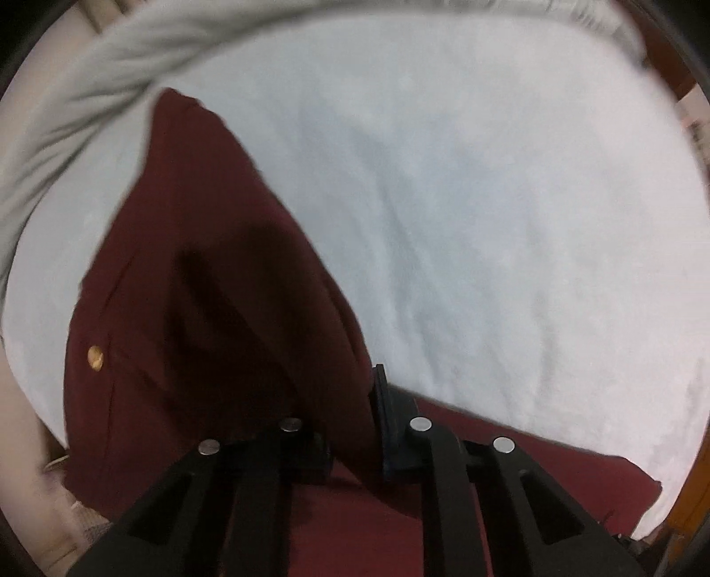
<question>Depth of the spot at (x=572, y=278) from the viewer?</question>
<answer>Somewhere near 0.178 metres.</answer>
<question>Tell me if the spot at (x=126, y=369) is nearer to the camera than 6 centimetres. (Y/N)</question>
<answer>N.</answer>
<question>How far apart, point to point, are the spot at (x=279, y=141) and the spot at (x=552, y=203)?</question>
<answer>The distance is about 0.230 metres.</answer>
